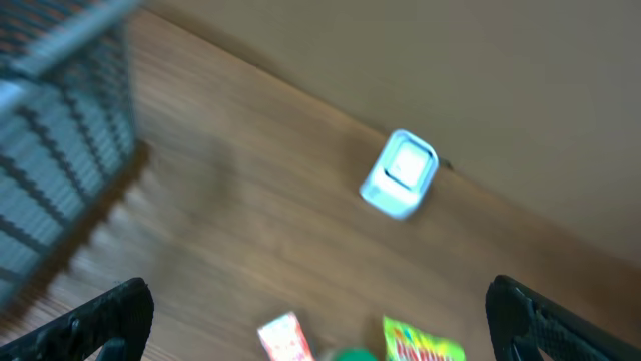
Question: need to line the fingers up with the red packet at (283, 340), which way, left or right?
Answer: left

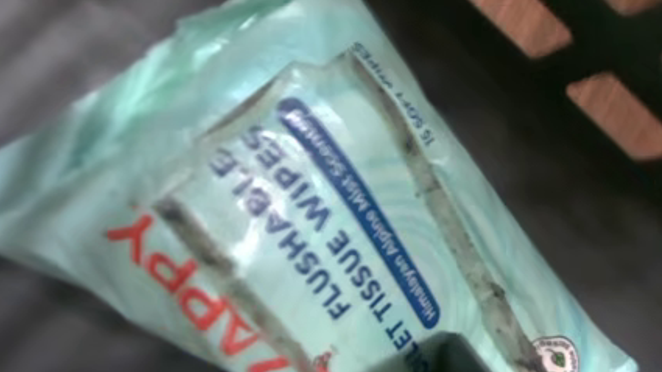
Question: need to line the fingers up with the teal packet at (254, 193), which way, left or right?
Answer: left

